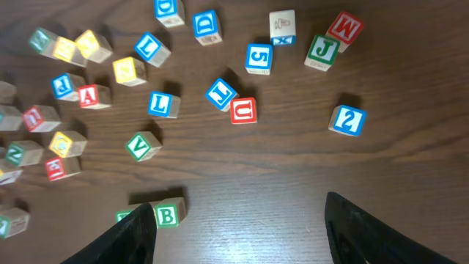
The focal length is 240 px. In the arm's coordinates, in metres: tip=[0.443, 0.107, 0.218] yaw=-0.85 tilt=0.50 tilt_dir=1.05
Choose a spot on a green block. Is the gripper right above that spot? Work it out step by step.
Green block: at (323, 51)
Spot straight below the gripper: (262, 164)
Error right in the picture ~ 0.073 m
Error up in the picture ~ 0.134 m
Picture right, in the arm's axes = (cos(yaw), sin(yaw)) = (cos(-0.85), sin(-0.85)) = (0.660, -0.751)
Picture up, in the arm's axes = (-sin(yaw), cos(yaw)) = (0.751, 0.660)
Move = error right * picture right + error up * picture up = 0.073 * (0.660, -0.751) + 0.134 * (0.751, 0.660) = (0.149, 0.034) m
Goal = tip + move = (0.443, 0.107) + (0.149, 0.034) = (0.592, 0.141) m
Distance to move = sqrt(0.149**2 + 0.034**2) = 0.153 m
Lined up (within 0.02 m)? 0.153 >= 0.02, so no
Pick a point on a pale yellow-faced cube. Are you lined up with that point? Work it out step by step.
Pale yellow-faced cube: at (129, 67)
Spot straight below the gripper: (262, 164)
Error right in the picture ~ -0.176 m
Error up in the picture ~ 0.130 m
Picture right, in the arm's axes = (cos(yaw), sin(yaw)) = (cos(-0.85), sin(-0.85)) = (0.660, -0.751)
Picture up, in the arm's axes = (-sin(yaw), cos(yaw)) = (0.751, 0.660)
Move = error right * picture right + error up * picture up = -0.176 * (0.660, -0.751) + 0.130 * (0.751, 0.660) = (-0.019, 0.218) m
Goal = tip + move = (0.443, 0.107) + (-0.019, 0.218) = (0.424, 0.325) m
Distance to move = sqrt((-0.019)**2 + 0.218**2) = 0.219 m
Lined up (within 0.02 m)? 0.219 >= 0.02, so no
